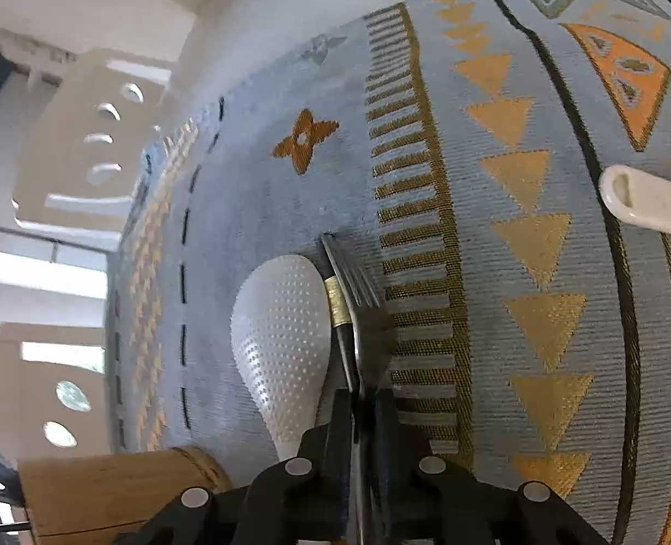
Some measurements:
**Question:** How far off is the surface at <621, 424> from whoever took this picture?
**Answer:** 2.7 inches

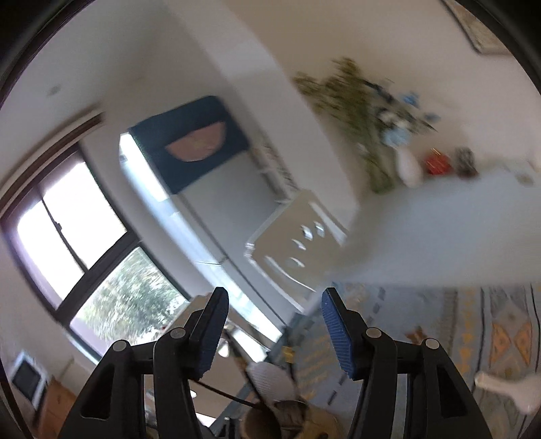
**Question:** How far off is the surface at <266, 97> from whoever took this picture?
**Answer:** 26.0 inches

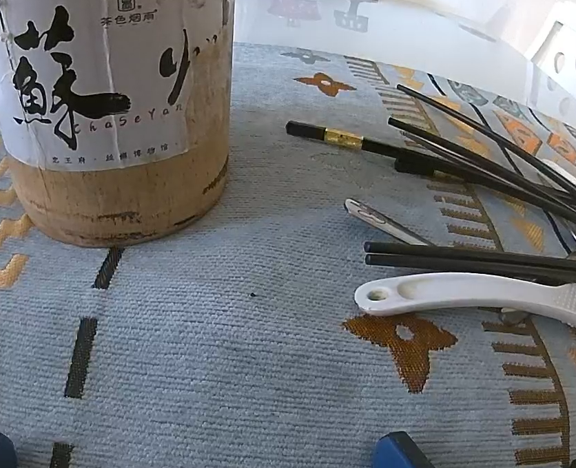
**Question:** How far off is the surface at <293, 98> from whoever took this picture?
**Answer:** 10.2 inches

